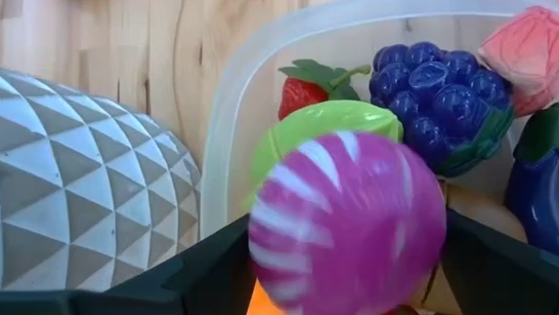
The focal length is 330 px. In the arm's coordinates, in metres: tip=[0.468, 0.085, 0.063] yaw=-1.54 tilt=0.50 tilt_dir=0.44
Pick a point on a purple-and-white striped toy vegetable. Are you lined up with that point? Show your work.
Purple-and-white striped toy vegetable: at (345, 226)
Where the gripper would land: (345, 225)
Gap right in the picture ~ 0.004 m
Gap up in the picture ~ 0.002 m
Picture right, in the arm's axes = (cos(yaw), sin(yaw)) = (cos(-1.54), sin(-1.54)) = (0.031, -1.000)
Picture up, in the arm's axes = (-sin(yaw), cos(yaw)) = (1.000, 0.031)
Move = gap right * picture right + gap up * picture up = 0.004 * (0.031, -1.000) + 0.002 * (1.000, 0.031) = (0.002, -0.004) m
New position = tip + move = (0.468, 0.085) + (0.002, -0.004) = (0.470, 0.081) m
Distance to move = sqrt(0.002**2 + (-0.004)**2) = 0.004 m
Lined up (within 0.02 m)? 0.004 < 0.02, so yes
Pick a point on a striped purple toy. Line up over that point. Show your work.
Striped purple toy: at (291, 235)
Where the gripper would land: (345, 225)
Gap right in the picture ~ -0.009 m
Gap up in the picture ~ 0.000 m
Picture right, in the arm's axes = (cos(yaw), sin(yaw)) = (cos(-1.54), sin(-1.54)) = (0.031, -1.000)
Picture up, in the arm's axes = (-sin(yaw), cos(yaw)) = (1.000, 0.031)
Move = gap right * picture right + gap up * picture up = -0.009 * (0.031, -1.000) + 0.000 * (1.000, 0.031) = (0.000, 0.009) m
New position = tip + move = (0.468, 0.085) + (0.000, 0.009) = (0.468, 0.094) m
Distance to move = sqrt(0.000**2 + 0.009**2) = 0.009 m
Lined up before the move (within 0.02 m)? 0.009 < 0.02, so yes
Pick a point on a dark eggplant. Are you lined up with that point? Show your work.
Dark eggplant: at (558, 189)
Where the gripper would land: (345, 225)
Gap right in the picture ~ 0.075 m
Gap up in the picture ~ 0.013 m
Picture right, in the arm's axes = (cos(yaw), sin(yaw)) = (cos(-1.54), sin(-1.54)) = (0.031, -1.000)
Picture up, in the arm's axes = (-sin(yaw), cos(yaw)) = (1.000, 0.031)
Move = gap right * picture right + gap up * picture up = 0.075 * (0.031, -1.000) + 0.013 * (1.000, 0.031) = (0.015, -0.075) m
New position = tip + move = (0.468, 0.085) + (0.015, -0.075) = (0.483, 0.010) m
Distance to move = sqrt(0.015**2 + (-0.075)**2) = 0.076 m
Lined up (within 0.02 m)? 0.076 >= 0.02, so no
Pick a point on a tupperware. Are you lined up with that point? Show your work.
Tupperware: at (291, 41)
Where the gripper would land: (345, 225)
Gap right in the picture ~ -0.037 m
Gap up in the picture ~ 0.096 m
Picture right, in the arm's axes = (cos(yaw), sin(yaw)) = (cos(-1.54), sin(-1.54)) = (0.031, -1.000)
Picture up, in the arm's axes = (-sin(yaw), cos(yaw)) = (1.000, 0.031)
Move = gap right * picture right + gap up * picture up = -0.037 * (0.031, -1.000) + 0.096 * (1.000, 0.031) = (0.095, 0.040) m
New position = tip + move = (0.468, 0.085) + (0.095, 0.040) = (0.563, 0.125) m
Distance to move = sqrt(0.095**2 + 0.040**2) = 0.103 m
Lined up (within 0.02 m)? 0.103 >= 0.02, so no
